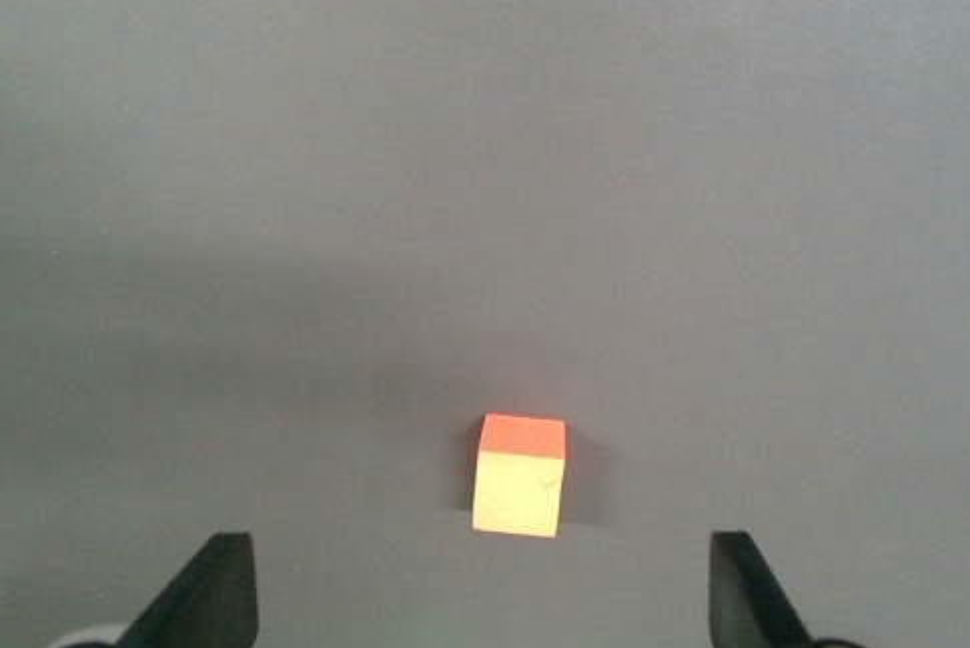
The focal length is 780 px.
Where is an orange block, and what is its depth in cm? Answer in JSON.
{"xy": [524, 448], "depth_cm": 54.5}
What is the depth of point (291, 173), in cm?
54.5
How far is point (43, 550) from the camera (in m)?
0.632
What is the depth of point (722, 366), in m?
0.569
